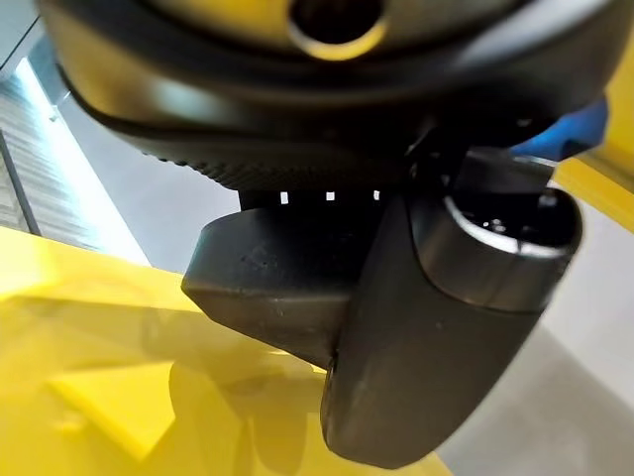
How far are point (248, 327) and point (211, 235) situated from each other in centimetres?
3.2

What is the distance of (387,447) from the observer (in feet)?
0.269

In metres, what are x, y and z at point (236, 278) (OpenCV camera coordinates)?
(-0.027, 0.008, 0.084)

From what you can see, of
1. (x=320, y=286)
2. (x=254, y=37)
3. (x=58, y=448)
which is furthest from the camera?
(x=58, y=448)

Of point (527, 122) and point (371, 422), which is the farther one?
point (371, 422)

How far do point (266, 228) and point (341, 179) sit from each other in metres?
0.032

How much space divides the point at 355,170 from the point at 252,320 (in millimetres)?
54

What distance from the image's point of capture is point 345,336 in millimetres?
74

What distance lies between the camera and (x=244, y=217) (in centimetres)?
9.3

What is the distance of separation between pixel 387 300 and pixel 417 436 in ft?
0.139

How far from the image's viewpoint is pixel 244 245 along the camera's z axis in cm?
8.8

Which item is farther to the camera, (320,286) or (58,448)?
(58,448)

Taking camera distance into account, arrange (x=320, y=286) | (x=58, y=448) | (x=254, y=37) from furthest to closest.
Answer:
(x=58, y=448) > (x=320, y=286) > (x=254, y=37)

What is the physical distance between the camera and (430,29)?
4.0 centimetres

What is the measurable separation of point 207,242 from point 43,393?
0.095 metres

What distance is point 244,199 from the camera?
96 mm

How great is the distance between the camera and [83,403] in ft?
0.395

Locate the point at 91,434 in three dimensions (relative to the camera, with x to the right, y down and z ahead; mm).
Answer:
(-92, 71, 114)

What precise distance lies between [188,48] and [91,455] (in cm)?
14.0

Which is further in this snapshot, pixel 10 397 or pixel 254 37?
pixel 10 397

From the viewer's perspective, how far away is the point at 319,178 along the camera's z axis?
0.212 feet

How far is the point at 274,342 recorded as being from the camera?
9.3 cm

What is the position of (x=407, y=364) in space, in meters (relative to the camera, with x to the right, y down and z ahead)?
(0.016, 0.024, 0.064)
